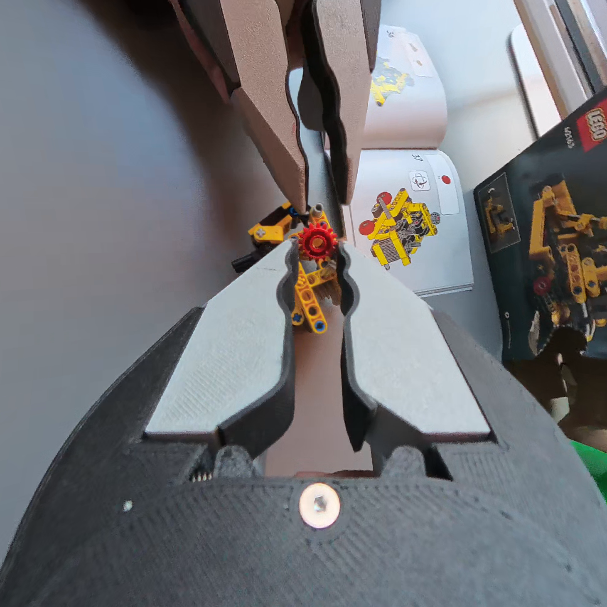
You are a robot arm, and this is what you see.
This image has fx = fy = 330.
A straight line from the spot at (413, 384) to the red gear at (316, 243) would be 9 centimeters long.
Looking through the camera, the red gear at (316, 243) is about 15 centimeters away.
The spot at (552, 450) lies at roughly 6 centimeters from the camera.
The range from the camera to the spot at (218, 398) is 7 centimeters.
